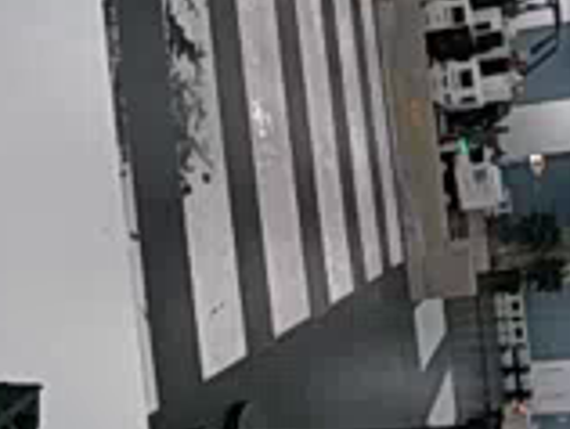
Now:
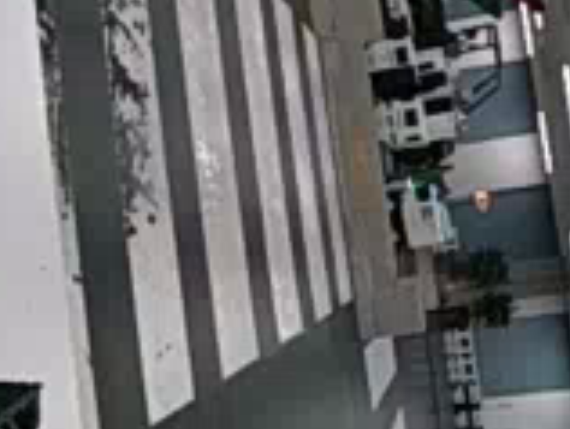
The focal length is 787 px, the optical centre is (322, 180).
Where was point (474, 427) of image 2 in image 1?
[522, 390]
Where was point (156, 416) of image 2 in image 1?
[209, 372]
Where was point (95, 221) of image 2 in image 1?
[152, 179]
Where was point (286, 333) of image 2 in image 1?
[337, 293]
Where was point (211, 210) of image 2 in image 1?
[264, 170]
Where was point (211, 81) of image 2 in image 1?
[265, 40]
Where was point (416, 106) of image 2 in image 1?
[472, 67]
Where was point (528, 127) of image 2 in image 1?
out of view
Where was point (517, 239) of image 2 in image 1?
out of view
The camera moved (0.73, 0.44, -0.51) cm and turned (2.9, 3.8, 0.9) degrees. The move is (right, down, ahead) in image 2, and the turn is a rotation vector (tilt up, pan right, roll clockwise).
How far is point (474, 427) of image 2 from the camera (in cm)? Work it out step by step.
In image 1: (522, 390)
Lens distortion: small
With the camera's turn undone = (522, 390) rotated by (-2.9, -3.8, -0.9) degrees = (473, 427)
Shift in x = 473 - 474 = -1 px, too small to triangulate
Estimated depth ≈ 1491.3 cm
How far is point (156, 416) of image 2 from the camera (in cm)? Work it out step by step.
In image 1: (209, 372)
Lens distortion: small
With the camera's turn undone = (209, 372) rotated by (-2.9, -3.8, -0.9) degrees = (157, 420)
Shift in y = 420 - 416 = 4 px, too small to triangulate
Estimated depth ≈ 260.4 cm
